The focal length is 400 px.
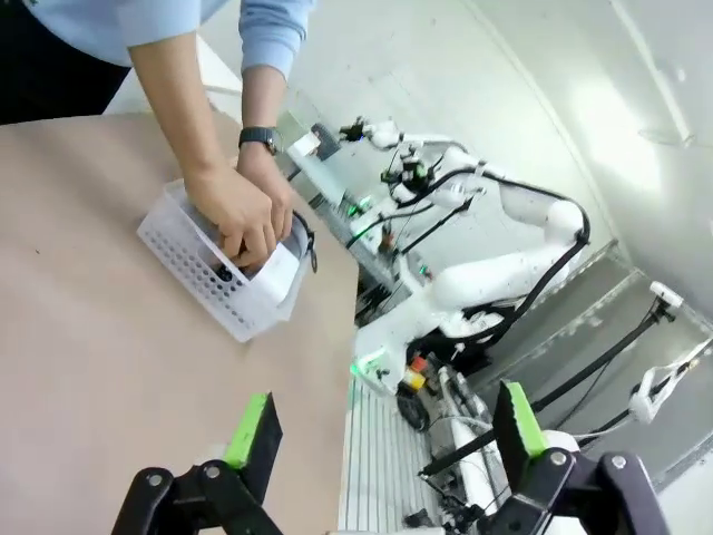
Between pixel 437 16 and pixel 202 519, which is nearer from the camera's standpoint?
pixel 202 519

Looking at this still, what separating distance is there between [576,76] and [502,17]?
0.729 m

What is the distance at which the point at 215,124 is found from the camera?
92.1 cm

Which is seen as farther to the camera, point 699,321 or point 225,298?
point 699,321

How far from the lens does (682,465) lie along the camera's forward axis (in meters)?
1.720

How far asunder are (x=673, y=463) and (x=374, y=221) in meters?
2.424

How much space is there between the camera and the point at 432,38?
9.298ft

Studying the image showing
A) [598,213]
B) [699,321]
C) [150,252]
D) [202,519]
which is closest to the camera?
[202,519]

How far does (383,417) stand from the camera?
1.010 m

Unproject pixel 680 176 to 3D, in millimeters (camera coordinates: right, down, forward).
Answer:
(2121, -636, 1990)

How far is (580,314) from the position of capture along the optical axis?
131.87 inches

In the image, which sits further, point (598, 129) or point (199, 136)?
point (598, 129)

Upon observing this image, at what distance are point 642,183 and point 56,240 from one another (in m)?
3.322

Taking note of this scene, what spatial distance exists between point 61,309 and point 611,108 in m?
3.002

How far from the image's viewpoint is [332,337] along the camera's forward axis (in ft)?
2.387

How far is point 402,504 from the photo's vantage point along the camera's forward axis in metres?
0.801

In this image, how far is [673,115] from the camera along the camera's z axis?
1677mm

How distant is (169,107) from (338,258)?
742 mm

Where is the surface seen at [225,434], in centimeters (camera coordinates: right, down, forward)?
(-13.2, 16.1, 37.1)

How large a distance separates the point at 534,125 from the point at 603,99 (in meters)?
0.828

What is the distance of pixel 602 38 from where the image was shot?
1787 mm

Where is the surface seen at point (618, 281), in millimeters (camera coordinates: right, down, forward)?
(2490, 73, 3284)

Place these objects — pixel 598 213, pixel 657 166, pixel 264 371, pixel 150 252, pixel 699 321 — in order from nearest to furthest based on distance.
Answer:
pixel 150 252 → pixel 264 371 → pixel 657 166 → pixel 699 321 → pixel 598 213
